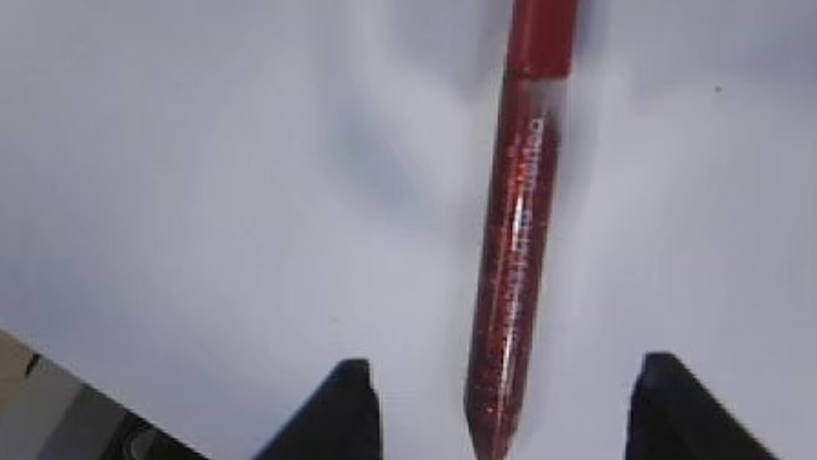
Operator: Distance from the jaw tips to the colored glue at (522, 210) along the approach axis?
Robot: roughly 7.6 cm
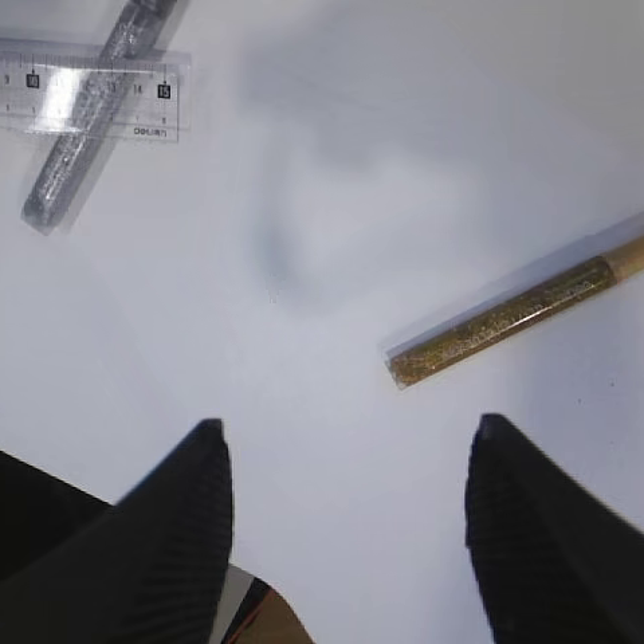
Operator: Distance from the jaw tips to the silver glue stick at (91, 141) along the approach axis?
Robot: roughly 16.8 cm
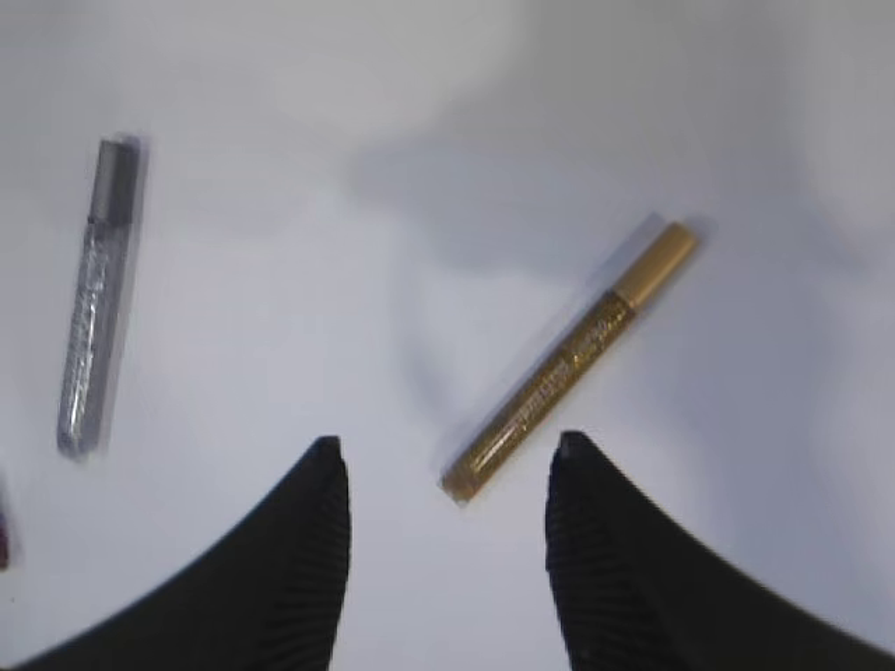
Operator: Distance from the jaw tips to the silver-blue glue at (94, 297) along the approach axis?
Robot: roughly 16.0 cm
